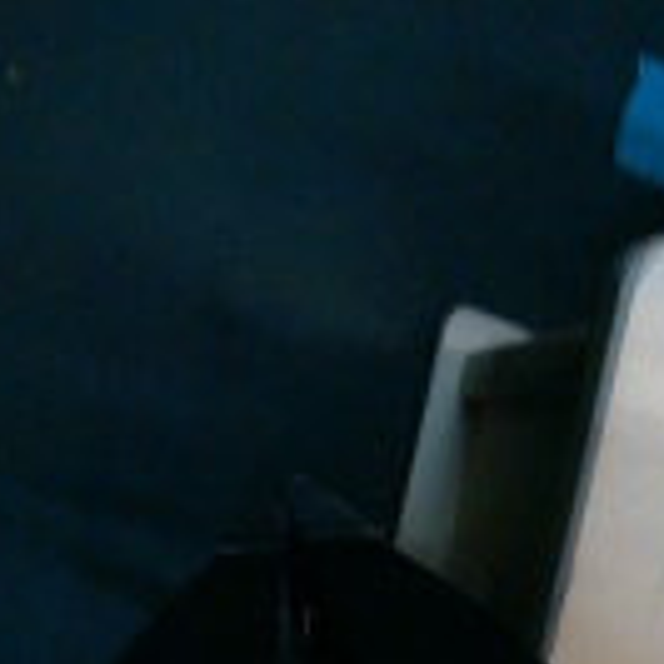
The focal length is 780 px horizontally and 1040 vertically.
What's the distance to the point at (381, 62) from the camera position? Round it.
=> About 25 centimetres from the camera.
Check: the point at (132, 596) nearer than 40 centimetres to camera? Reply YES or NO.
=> YES
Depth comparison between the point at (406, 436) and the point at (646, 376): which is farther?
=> The point at (406, 436) lies farther out.
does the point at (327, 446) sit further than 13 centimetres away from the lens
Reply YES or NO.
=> YES
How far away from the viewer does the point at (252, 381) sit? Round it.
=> 24 centimetres from the camera.
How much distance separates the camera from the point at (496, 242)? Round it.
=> 26 centimetres.
